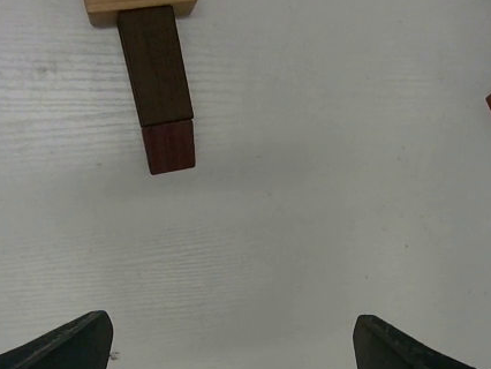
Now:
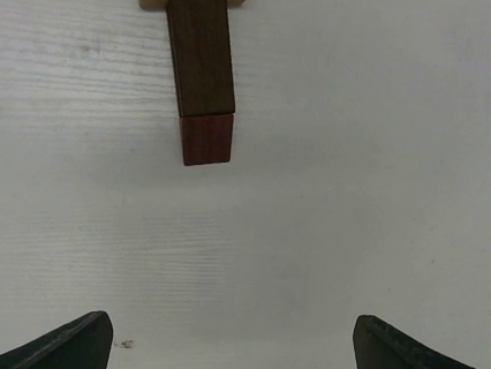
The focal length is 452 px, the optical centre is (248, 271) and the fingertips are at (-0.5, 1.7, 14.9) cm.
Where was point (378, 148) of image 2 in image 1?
[340, 140]
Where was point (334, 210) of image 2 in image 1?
[304, 205]
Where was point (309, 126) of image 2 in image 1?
[269, 125]
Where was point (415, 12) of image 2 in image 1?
[361, 5]
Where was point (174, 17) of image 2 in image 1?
[125, 32]
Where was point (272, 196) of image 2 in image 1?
[241, 197]
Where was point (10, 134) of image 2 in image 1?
out of view
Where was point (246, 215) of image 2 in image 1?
[217, 217]
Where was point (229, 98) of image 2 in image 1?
[187, 105]
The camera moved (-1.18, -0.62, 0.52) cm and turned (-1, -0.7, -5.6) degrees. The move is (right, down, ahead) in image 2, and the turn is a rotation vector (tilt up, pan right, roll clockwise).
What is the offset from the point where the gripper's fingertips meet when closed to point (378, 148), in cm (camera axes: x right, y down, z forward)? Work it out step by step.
In image 1: (340, 140)
Lens distortion: small
Without the rotation = (340, 140) rotated by (1, 0.7, 5.6) degrees = (359, 141)
Parallax in x = 359 - 378 = -19 px
Pixels from centre = 359 - 248 = 111 px
Depth = (focal length · move right - pixels from centre · move ahead) / parallax = (452 · (-1.18) - 111 · 0.52) / (-19) = (-533.36 - 57.72) / (-19) = -591.08 / (-19) = 31.1 cm
Right of the camera = (x - centre x) · depth / focal length = (378 - 248) · 31.1 / 452 = 8.9 cm
Down from the camera = (y - centre y) · depth / focal length = (148 - 271) · 31.1 / 452 = -8.5 cm
From the fingertips = (right, down, depth) - fingertips = (8.9, -8.5, 31.1) - (-0.5, 1.7, 14.9) = (9.4, -10.2, 16.2) cm
Between the fingers? no
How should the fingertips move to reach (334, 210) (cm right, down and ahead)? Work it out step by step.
In image 1: (304, 205)
Lens distortion: small
Without the rotation = (304, 205) rotated by (1, 0.7, 5.6) degrees = (316, 203)
Parallax in x = 316 - 334 = -18 px
Pixels from centre = 316 - 248 = 68 px
Depth = (focal length · move right - pixels from centre · move ahead) / parallax = (452 · (-1.18) - 68 · 0.52) / (-18) = (-533.36 - 35.36) / (-18) = -568.72 / (-18) = 31.6 cm
Right of the camera = (x - centre x) · depth / focal length = (334 - 248) · 31.6 / 452 = 6.0 cm
Down from the camera = (y - centre y) · depth / focal length = (210 - 271) · 31.6 / 452 = -4.3 cm
From the fingertips = (right, down, depth) - fingertips = (6.0, -4.3, 31.6) - (-0.5, 1.7, 14.9) = (6.5, -6.0, 16.7) cm
Between the fingers? no
